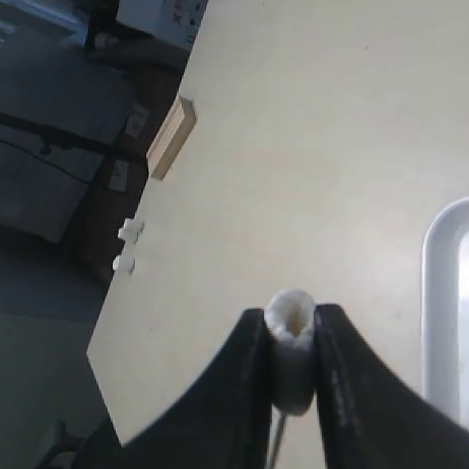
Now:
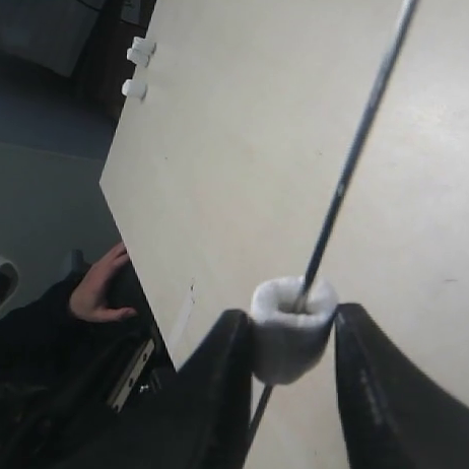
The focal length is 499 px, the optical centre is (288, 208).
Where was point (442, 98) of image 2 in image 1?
[366, 283]
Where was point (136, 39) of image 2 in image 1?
[126, 220]
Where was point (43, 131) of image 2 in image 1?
[30, 297]
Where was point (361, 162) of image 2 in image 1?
hidden
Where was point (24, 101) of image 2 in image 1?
[13, 268]
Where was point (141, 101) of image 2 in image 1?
[129, 274]
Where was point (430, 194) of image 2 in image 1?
hidden
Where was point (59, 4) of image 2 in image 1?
[52, 180]
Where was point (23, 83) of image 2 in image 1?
[13, 251]
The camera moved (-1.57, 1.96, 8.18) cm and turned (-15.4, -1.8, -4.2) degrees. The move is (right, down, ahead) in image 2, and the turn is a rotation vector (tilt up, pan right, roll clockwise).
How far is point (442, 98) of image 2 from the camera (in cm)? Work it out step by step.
Same point in image 1: (366, 283)
Lens distortion: small
Without the rotation = (366, 283) rotated by (15.4, 1.8, 4.2) degrees = (381, 154)
Disparity in x = 381 − 442 = -61 px
Pixels from centre = 381 − 288 = 93 px
Depth = (focal length × move right − pixels from centre × move ahead) ÷ disparity = (499 × (-1.57) − 93 × 8.18) ÷ (-61) = (-783.43 − 760.74) ÷ (-61) = -1544.17 ÷ (-61) = 25.3 cm
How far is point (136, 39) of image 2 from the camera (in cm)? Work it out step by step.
Same point in image 1: (126, 220)
Lens distortion: small
Without the rotation = (126, 220) rotated by (15.4, 1.8, 4.2) degrees = (143, 72)
Disparity in y = 72 − 39 = 33 px
Pixels from centre = 72 − 208 = -136 px
Depth = (focal length × move down − pixels from centre × move ahead) ÷ disparity = (499 × 1.96 − (-136) × 8.18) ÷ 33 = (978.04 − (-1112.48)) ÷ 33 = 2090.52 ÷ 33 = 63.3 cm
